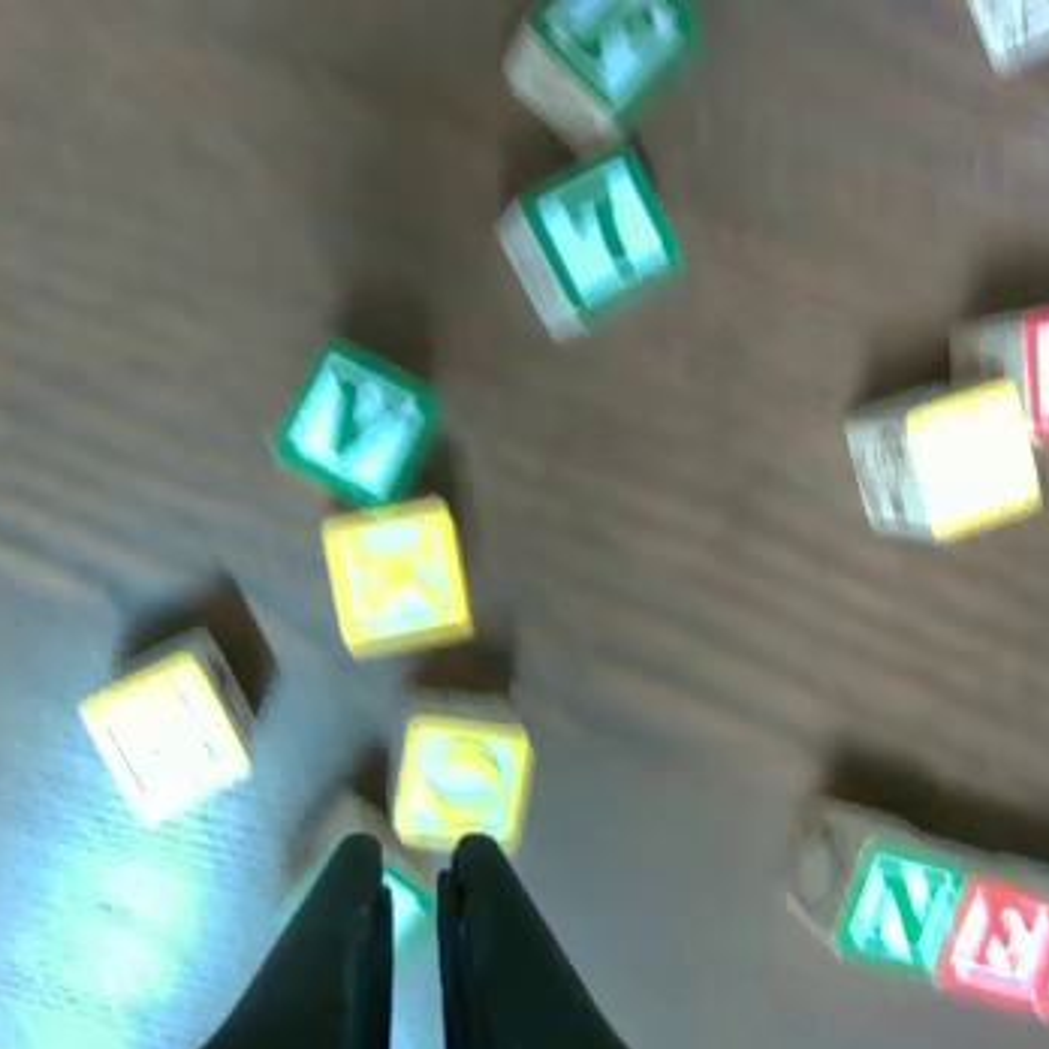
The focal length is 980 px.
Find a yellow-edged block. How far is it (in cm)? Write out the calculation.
Location: (465, 755)
Endpoints: (400, 772), (529, 788)
Apparent size = √((529 − 400)² + (788 − 772)²) = 130 px
Physical size ≈ 3.2 cm
Depth = focal length × physical size / apparent size = 980 × 3.2 / 130 = 24.1 cm
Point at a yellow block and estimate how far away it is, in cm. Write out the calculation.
Location: (390, 544)
Endpoints: (383, 506), (410, 645)
Apparent size = √((410 − 383)² + (645 − 506)²) = 142 px
Physical size ≈ 3.4 cm
Depth = focal length × physical size / apparent size = 980 × 3.4 / 142 = 23.5 cm
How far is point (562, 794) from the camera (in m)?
0.271
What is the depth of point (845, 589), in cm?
27.2
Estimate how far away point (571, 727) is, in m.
0.269
